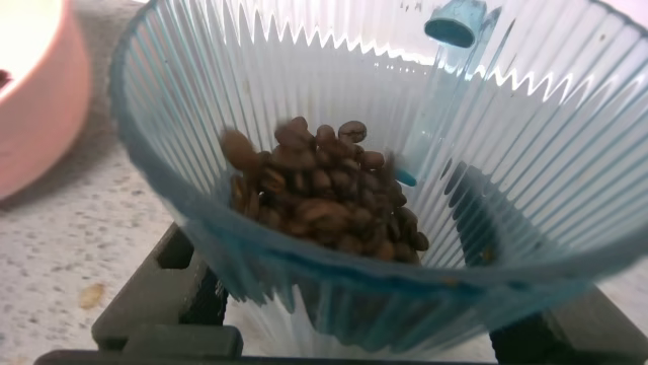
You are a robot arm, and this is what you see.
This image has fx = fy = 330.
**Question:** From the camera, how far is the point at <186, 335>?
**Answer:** 6.1 cm

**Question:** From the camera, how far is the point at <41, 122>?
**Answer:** 13.3 cm

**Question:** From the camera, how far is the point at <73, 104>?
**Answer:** 14.9 cm

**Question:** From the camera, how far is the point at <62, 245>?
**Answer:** 16.1 cm

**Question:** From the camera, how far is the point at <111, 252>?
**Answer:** 16.1 cm

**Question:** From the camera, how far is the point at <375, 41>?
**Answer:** 13.7 cm

